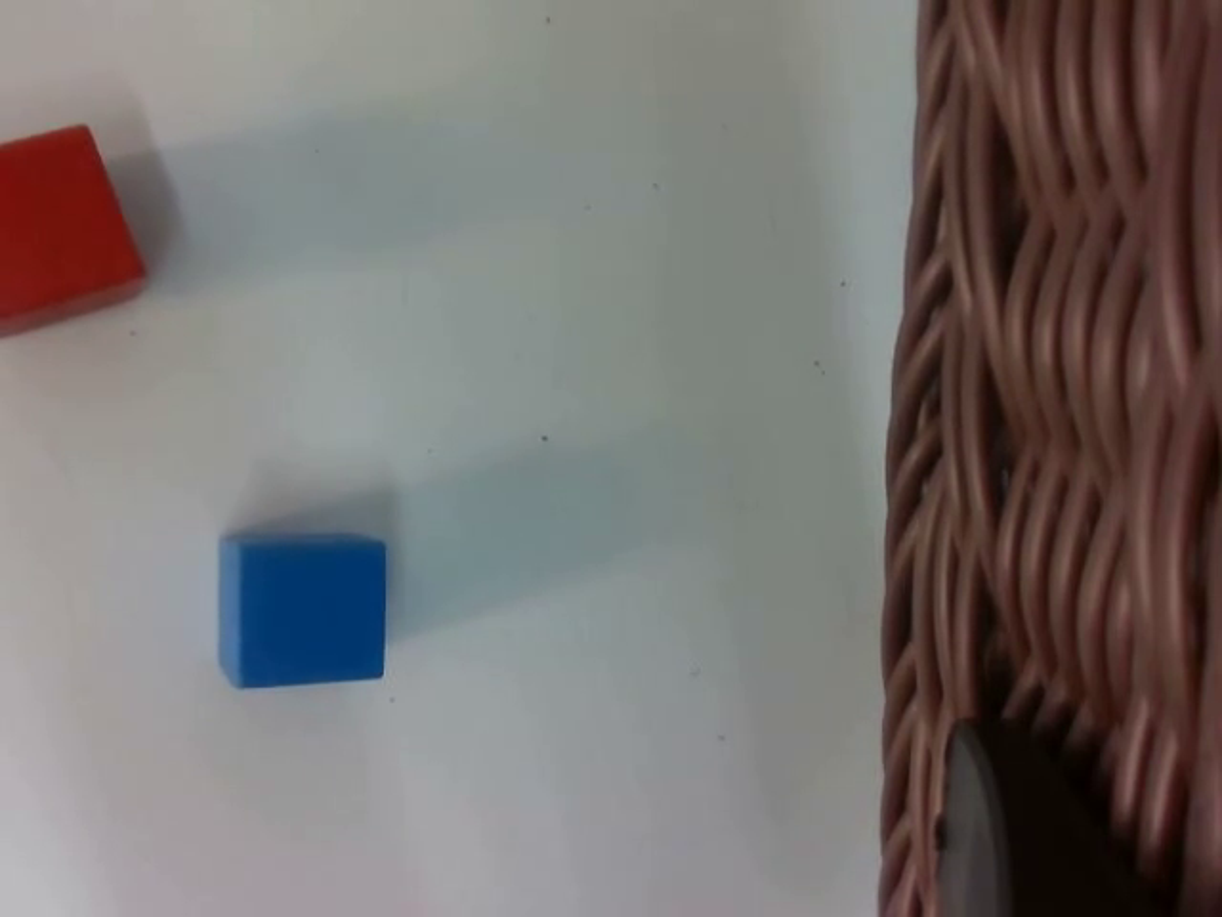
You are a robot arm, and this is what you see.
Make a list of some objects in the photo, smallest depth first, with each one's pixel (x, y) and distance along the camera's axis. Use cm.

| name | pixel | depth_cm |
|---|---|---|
| red cube | [67, 247] | 21.5 |
| blue cube | [294, 608] | 23.2 |

